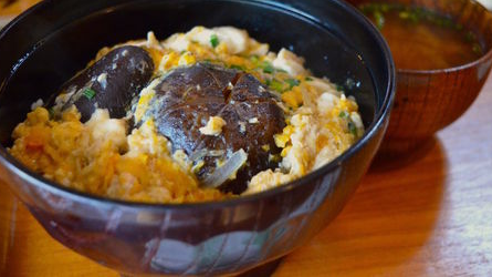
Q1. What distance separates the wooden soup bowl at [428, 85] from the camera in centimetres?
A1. 44 cm

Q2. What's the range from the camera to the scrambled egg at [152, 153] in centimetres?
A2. 39 cm

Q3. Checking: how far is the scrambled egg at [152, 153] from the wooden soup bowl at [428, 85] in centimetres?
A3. 14 cm

